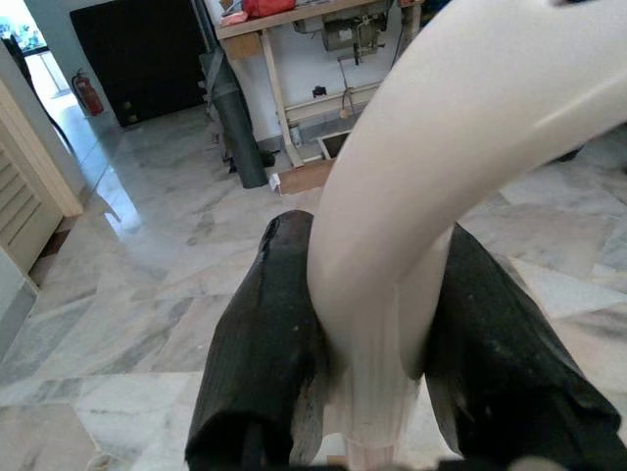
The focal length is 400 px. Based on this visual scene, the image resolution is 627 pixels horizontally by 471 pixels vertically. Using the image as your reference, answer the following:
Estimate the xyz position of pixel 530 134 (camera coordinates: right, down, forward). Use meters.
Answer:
(0.034, -0.015, 0.061)

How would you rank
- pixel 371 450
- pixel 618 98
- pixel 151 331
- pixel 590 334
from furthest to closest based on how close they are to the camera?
pixel 151 331
pixel 590 334
pixel 371 450
pixel 618 98

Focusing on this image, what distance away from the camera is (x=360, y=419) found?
0.082 metres

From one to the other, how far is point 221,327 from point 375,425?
0.044m

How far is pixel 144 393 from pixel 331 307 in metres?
1.176

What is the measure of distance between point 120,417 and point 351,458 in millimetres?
1131

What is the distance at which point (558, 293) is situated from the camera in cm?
105.1

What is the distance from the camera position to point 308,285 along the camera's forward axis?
0.065m

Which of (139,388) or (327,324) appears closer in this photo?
(327,324)

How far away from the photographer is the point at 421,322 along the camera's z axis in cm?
6.5

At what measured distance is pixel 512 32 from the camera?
0.199 ft

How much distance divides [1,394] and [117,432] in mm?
466

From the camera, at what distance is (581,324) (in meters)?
0.963

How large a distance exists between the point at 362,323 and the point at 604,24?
0.186 feet

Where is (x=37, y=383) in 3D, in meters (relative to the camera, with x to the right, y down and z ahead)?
(-0.820, 0.458, 1.170)

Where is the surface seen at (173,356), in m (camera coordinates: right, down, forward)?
(-0.406, 0.371, 1.147)

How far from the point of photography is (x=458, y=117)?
2.49 inches

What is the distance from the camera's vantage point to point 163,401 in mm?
1025

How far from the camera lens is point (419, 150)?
0.221 feet

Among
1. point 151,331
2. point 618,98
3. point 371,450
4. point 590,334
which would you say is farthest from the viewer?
point 151,331

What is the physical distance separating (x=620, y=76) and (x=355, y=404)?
7.1 cm

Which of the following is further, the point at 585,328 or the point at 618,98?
the point at 585,328

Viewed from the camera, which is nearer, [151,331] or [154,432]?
[154,432]
